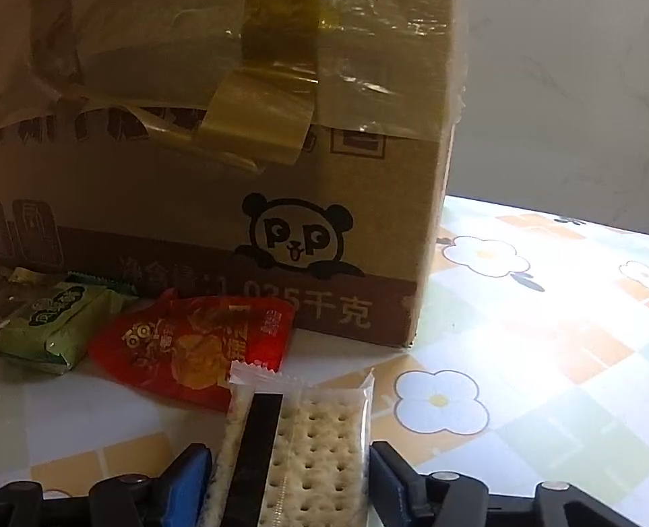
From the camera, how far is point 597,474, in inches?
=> In this image, the depth of point 597,474 is roughly 6.2 inches.
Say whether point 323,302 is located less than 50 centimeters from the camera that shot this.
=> Yes
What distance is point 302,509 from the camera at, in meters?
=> Relative to the camera, point 302,509 sits at a depth of 0.113 meters.
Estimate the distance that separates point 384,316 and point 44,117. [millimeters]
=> The estimated distance from point 44,117 to point 384,316 is 188 millimeters.
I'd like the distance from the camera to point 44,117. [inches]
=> From the viewpoint of this photo, point 44,117 is 8.4 inches away.
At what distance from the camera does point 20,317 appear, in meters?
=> The z-distance from the camera to point 20,317 is 0.208 meters.
